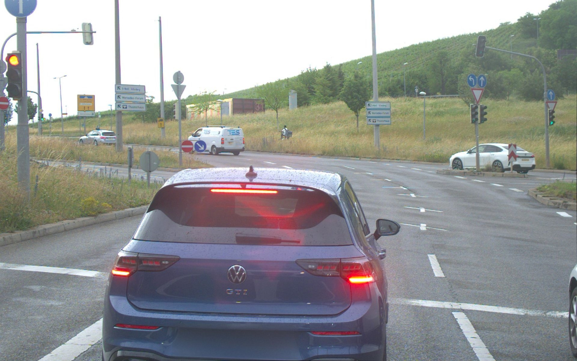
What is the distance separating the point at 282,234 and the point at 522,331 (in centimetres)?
438

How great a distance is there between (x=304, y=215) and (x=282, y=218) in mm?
127

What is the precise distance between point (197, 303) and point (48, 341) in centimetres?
300

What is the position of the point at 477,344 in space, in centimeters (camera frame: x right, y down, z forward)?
(163, 142, 879)

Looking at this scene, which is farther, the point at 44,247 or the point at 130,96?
the point at 130,96

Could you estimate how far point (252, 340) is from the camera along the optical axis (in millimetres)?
5702

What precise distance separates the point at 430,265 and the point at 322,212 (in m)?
9.32

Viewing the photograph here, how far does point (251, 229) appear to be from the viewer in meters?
5.82

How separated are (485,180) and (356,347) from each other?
35.3m

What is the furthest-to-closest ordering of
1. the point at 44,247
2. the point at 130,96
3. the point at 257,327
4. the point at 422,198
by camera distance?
the point at 130,96 → the point at 422,198 → the point at 44,247 → the point at 257,327

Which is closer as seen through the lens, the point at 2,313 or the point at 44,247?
the point at 2,313

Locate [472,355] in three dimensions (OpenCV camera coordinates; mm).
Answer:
(1473, 1407, 8165)

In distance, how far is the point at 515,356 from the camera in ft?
27.0

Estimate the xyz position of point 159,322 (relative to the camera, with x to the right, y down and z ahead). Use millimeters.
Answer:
(-701, 799, 5690)

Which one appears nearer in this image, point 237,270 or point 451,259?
point 237,270

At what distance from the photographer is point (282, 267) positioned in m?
5.76

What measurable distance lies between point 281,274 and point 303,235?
265 mm

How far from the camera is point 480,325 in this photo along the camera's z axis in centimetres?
978

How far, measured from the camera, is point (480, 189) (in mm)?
34238

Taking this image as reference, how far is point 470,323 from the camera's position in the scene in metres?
9.86

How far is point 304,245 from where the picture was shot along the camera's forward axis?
5805mm

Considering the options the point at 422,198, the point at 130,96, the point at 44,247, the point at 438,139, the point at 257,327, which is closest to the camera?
the point at 257,327

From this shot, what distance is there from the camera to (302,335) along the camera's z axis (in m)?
5.69
